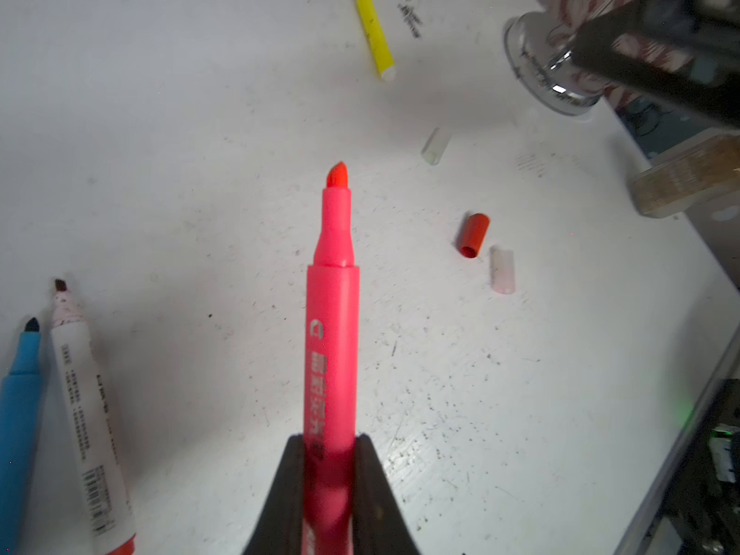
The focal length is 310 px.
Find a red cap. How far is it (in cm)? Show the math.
Position in the image: (478, 222)
Edges: (465, 256), (480, 213)
Size in the image = √((480 − 465)² + (256 − 213)²) = 46 px
True size ≈ 3.9 cm
Distance = focal length × true size / size in the image = 310 × 3.9 / 46 = 26.3 cm
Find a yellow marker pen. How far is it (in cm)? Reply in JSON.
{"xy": [382, 56], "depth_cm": 30.2}
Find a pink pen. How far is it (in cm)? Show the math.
Position in the image: (333, 274)
Edges: (305, 358), (356, 359)
Size in the image = √((356 − 305)² + (359 − 358)²) = 51 px
True size ≈ 1.3 cm
Distance = focal length × true size / size in the image = 310 × 1.3 / 51 = 7.9 cm
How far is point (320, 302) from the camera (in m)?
0.08
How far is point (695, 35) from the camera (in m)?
0.09
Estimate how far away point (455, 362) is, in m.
0.24
